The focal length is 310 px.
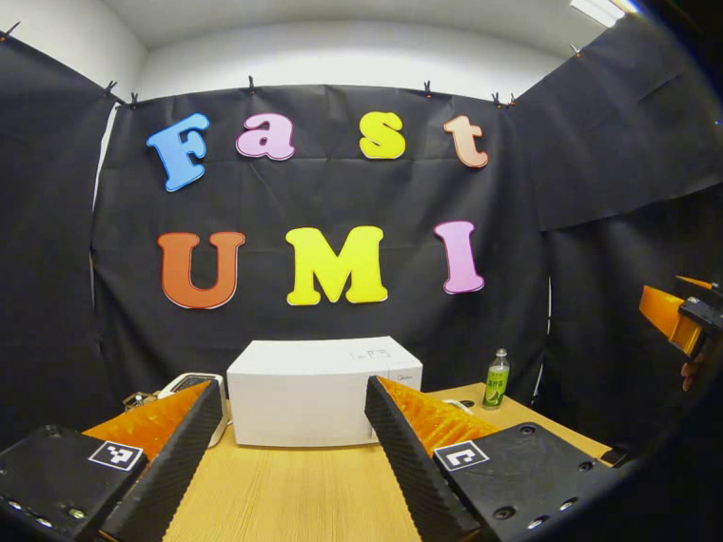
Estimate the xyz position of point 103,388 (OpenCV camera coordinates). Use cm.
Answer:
(-87.2, 51.0, 71.0)

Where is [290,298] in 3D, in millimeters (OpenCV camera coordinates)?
(-226, 101, 959)

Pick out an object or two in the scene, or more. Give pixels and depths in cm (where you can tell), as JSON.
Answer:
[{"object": "microwave oven", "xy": [312, 392], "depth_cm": 55.4}, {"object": "wooden table", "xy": [293, 513]}]

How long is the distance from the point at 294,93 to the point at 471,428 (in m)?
1.276

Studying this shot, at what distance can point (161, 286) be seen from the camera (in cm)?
85.6

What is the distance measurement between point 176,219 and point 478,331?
3.838 feet

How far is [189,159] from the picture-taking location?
906mm

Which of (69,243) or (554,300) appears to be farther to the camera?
(554,300)

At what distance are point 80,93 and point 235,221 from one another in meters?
0.907

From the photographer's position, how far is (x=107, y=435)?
64 mm

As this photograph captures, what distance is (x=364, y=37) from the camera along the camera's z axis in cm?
152.7

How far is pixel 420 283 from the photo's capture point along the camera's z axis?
3.346ft

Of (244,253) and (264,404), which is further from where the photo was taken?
(244,253)

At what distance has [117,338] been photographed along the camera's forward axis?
79.0cm

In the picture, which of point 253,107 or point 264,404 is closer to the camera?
point 264,404

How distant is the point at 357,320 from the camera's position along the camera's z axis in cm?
98.5

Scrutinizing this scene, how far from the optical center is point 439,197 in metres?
1.064

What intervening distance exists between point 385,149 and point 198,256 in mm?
809
